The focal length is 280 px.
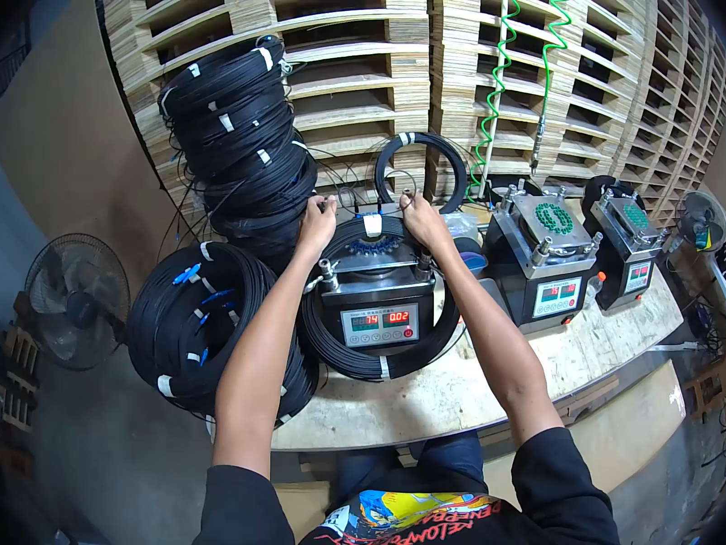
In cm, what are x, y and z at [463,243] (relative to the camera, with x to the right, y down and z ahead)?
(27.4, -7.9, 72.7)

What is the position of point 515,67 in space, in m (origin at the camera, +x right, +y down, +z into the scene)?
(0.647, -0.867, 0.810)

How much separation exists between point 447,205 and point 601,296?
64.2cm

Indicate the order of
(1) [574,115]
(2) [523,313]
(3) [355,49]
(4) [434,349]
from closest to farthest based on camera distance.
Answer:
(4) [434,349] < (2) [523,313] < (3) [355,49] < (1) [574,115]

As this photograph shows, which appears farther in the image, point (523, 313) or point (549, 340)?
point (549, 340)

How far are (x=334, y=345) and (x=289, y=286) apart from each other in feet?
0.650

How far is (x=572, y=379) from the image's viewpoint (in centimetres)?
55.4

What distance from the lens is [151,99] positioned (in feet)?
1.983

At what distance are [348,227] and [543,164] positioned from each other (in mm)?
1015

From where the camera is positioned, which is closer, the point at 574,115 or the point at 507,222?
the point at 507,222

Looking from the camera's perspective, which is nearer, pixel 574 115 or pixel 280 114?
pixel 280 114

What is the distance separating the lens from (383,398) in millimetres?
596

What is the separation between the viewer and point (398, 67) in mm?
679

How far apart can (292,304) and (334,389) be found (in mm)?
337

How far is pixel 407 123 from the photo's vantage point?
0.828m

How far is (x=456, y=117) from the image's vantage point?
31.59 inches

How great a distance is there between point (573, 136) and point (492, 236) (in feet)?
2.956

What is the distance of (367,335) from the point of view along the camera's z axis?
1.828 ft

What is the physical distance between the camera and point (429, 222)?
0.437 meters

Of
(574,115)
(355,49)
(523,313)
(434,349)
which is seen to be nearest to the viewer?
(434,349)

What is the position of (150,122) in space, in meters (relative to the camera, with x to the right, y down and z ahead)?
(-0.763, -0.531, 0.665)

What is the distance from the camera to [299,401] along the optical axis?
564 mm

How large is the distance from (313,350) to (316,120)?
0.702 m
